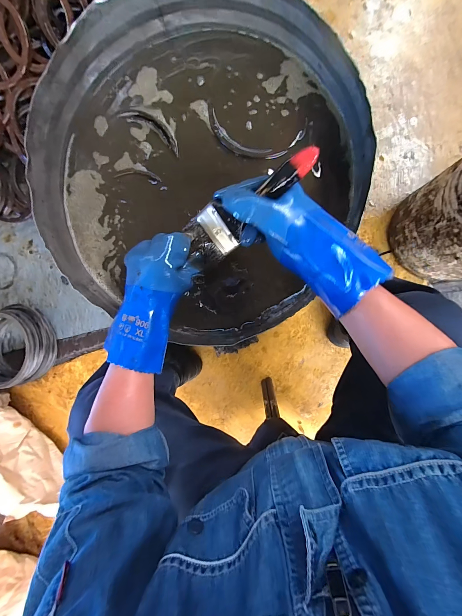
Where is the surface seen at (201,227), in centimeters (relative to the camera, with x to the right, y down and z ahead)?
(-4.1, -11.2, 36.2)

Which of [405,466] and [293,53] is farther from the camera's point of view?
[293,53]

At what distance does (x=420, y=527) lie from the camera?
0.177m

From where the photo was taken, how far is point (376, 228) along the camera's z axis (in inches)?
28.67

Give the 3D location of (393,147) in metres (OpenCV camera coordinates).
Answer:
(0.454, -0.449, 0.729)

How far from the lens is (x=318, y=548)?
0.181 metres

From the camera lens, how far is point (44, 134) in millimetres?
456

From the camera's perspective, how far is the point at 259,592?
178 mm

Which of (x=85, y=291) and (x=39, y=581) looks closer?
(x=39, y=581)

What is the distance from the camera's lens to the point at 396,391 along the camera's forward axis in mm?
288

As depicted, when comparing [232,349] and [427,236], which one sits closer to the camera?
[427,236]

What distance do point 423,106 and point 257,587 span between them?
1.052 m

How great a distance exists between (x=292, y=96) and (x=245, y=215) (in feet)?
1.088

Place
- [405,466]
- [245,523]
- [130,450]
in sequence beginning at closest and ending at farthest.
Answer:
[405,466] → [245,523] → [130,450]

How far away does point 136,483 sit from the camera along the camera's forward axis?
0.974 ft

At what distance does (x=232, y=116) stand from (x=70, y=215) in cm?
36.0

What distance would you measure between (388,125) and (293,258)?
0.718 metres

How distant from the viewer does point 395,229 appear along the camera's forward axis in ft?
2.260

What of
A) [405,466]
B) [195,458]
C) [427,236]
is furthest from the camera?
[427,236]

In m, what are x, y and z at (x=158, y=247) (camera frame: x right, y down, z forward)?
(-0.095, -0.079, 0.341)

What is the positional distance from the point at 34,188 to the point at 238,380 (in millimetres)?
665

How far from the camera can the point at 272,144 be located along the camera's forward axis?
1.565ft

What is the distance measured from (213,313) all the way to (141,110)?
1.350 feet
